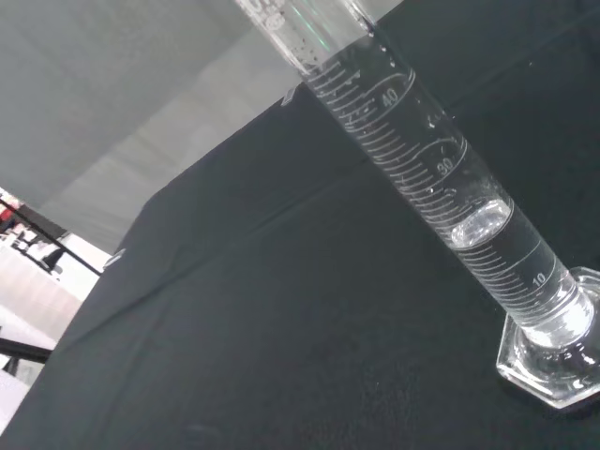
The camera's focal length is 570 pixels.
[INFO] viewer distance to the point at (160, 93): 1906 millimetres
[INFO] far object the point at (447, 308) vs the point at (558, 287): the point at (447, 308)
[INFO] closer: the point at (138, 243) or the cylinder at (441, 202): the cylinder at (441, 202)
[INFO] the point at (409, 38) distance to camera: 608 millimetres
[INFO] nearest pick (the point at (111, 193), the point at (127, 277)): the point at (127, 277)
[INFO] the point at (409, 38)–the point at (127, 277) distance: 450 millimetres
